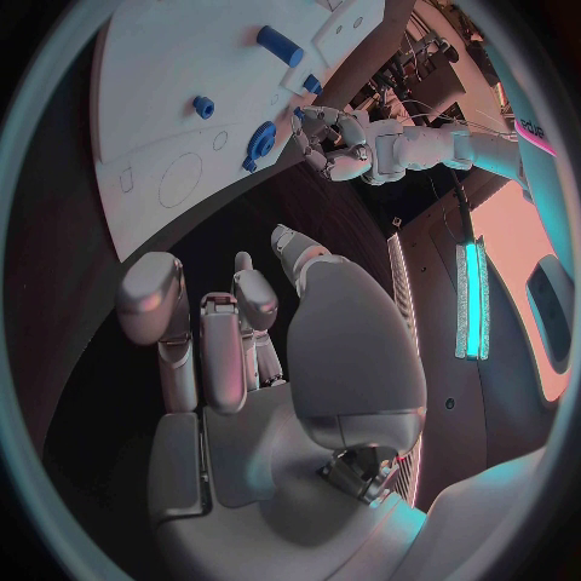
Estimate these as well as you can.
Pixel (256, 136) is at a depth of 8.2 in.
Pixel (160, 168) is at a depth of 4.4 in.
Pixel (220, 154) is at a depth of 7.1 in.
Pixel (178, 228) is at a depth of 9.3 in.
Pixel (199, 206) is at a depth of 10.0 in.
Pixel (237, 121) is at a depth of 6.1 in.
